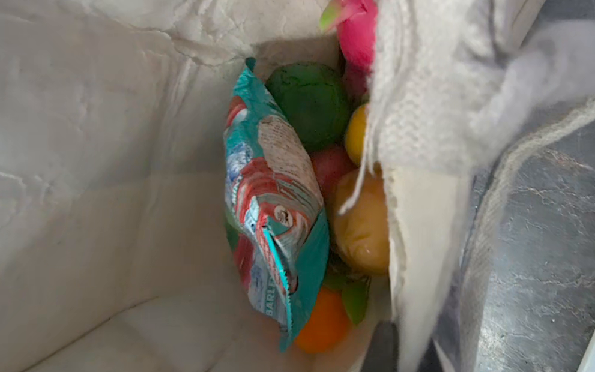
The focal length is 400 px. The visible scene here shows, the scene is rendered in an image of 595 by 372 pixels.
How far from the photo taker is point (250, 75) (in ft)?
0.87

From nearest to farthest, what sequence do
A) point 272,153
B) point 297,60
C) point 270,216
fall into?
1. point 270,216
2. point 272,153
3. point 297,60

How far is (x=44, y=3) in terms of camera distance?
206mm

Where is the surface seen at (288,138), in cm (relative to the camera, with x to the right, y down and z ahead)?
(-0.4, -2.8, 25.3)

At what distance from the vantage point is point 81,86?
23.0cm

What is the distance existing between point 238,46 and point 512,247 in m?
0.26

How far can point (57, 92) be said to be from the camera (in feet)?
0.73

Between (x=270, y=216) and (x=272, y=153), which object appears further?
(x=272, y=153)

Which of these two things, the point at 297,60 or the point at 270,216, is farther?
the point at 297,60

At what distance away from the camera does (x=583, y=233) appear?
28.9 cm

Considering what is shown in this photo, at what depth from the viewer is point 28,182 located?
0.23m

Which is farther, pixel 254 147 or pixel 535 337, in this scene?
pixel 535 337

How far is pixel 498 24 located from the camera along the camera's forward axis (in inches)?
2.30

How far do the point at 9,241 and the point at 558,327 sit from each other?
357mm

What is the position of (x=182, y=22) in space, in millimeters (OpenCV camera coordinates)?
(-64, -89, 244)

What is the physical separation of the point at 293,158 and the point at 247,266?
2.39 inches

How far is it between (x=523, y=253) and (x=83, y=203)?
304 millimetres

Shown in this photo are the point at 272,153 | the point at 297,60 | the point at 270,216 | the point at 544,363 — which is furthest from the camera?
the point at 544,363

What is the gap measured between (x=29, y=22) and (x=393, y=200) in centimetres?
19.8

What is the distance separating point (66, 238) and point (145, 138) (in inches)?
2.34

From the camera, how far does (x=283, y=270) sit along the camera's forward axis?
0.720ft

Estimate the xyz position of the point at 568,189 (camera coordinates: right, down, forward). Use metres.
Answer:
(0.216, 0.006, 0.289)

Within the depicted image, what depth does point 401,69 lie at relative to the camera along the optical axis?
68 millimetres
